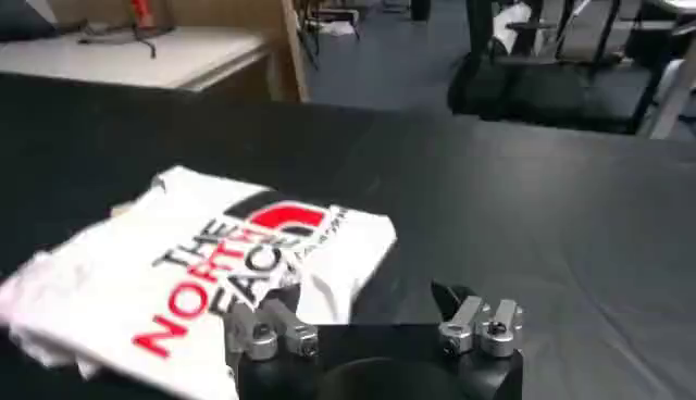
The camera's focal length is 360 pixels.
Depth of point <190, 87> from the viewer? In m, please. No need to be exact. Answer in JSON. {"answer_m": 0.92}
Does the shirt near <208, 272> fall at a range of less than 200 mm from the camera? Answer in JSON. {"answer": false}
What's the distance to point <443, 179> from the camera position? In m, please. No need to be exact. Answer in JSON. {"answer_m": 0.45}
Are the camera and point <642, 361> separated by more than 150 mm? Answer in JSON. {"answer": true}
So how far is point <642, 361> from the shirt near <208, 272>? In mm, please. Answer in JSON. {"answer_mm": 353}
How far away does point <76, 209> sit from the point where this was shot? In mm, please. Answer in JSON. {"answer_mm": 450}
